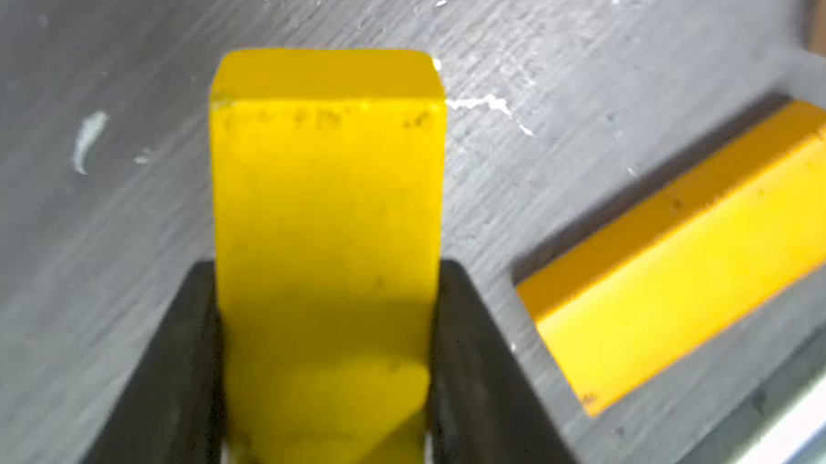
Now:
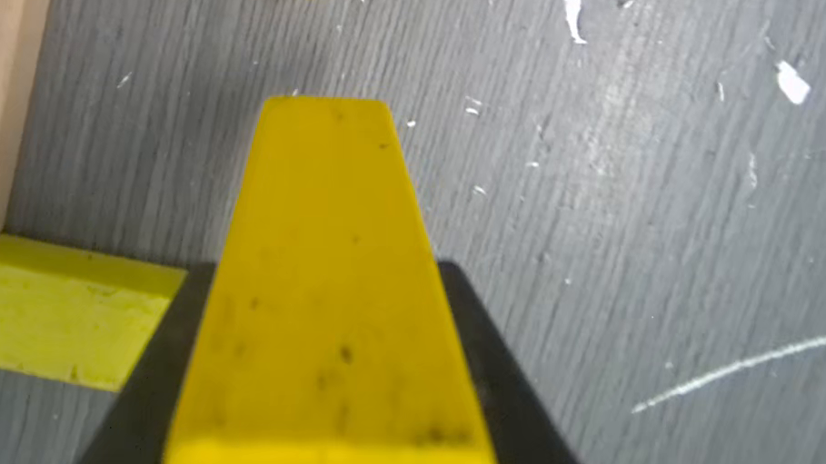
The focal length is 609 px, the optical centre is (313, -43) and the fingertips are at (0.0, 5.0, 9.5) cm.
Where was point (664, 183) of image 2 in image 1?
[95, 340]
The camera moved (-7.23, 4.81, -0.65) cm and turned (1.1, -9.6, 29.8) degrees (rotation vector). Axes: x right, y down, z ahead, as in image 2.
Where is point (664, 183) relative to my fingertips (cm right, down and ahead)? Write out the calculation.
Same point in image 1: (95, 340)
Lens distortion: small
With the camera's turn undone = (95, 340) rotated by (-1.1, 9.6, -29.8) degrees = (415, 381)
Shift in x = 415 - 664 = -249 px
Pixels from centre = 415 - 313 = 102 px
Depth = (focal length × move right - pixels from centre × move ahead) / shift = (609 × (-7.23) - 102 × (-0.65)) / (-249) = (-4403.07 - (-66.3)) / (-249) = -4336.77 / (-249) = 17.4 cm
Right of the camera ≈ 10.0 cm
Down from the camera ≈ 6.1 cm
From the fingertips = (right, down, depth) - fingertips = (10.0, 6.1, 17.4) - (0.0, 5.0, 9.5) = (10.0, 1.1, 7.9) cm
Between the fingers? no
